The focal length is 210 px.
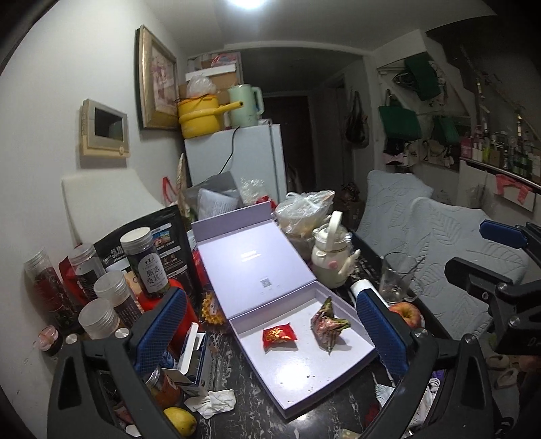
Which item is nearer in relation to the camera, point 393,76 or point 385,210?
point 385,210

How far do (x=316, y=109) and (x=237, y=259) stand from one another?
12.095 feet

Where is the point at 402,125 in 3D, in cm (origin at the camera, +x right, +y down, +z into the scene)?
(121.3, -94.1, 144.4)

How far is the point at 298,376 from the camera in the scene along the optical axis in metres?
0.30

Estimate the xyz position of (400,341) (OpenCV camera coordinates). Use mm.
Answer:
(52, 45, 62)

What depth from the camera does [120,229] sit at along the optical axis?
0.34 meters

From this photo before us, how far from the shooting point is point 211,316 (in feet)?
1.40

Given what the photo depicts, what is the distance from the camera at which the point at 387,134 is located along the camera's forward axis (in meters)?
1.54

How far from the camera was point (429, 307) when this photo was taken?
1.425ft

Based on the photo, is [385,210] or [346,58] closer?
[385,210]

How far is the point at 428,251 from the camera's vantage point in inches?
19.09

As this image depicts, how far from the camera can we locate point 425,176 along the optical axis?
1.86 metres

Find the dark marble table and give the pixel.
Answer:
(243, 415)

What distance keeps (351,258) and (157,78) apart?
1.03 m

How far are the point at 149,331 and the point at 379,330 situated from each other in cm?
10.2

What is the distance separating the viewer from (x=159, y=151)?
2.648 feet

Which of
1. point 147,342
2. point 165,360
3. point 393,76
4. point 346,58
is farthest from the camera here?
point 346,58

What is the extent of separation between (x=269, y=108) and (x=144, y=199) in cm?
353.2
